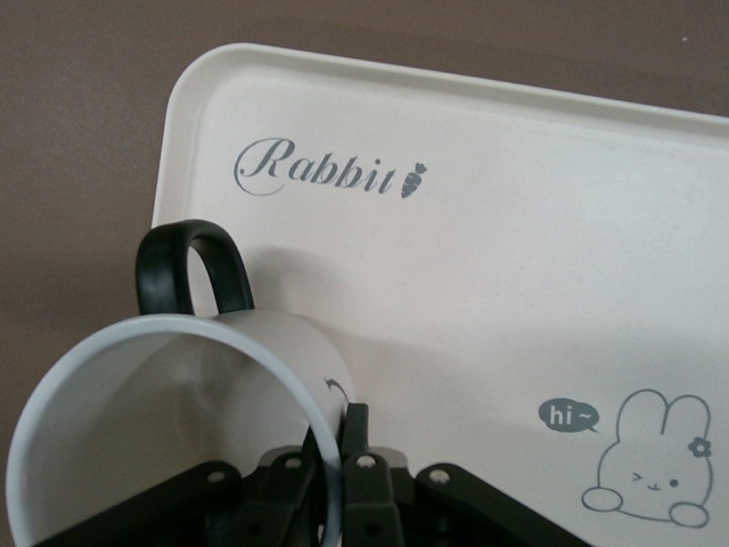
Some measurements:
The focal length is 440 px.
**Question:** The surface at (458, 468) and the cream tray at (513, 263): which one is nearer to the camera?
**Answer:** the surface at (458, 468)

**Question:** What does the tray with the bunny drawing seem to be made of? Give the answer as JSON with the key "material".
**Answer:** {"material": "plastic"}

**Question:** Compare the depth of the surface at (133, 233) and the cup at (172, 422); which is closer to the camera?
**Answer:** the cup at (172, 422)

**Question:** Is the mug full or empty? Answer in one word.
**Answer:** Empty

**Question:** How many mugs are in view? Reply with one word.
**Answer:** One

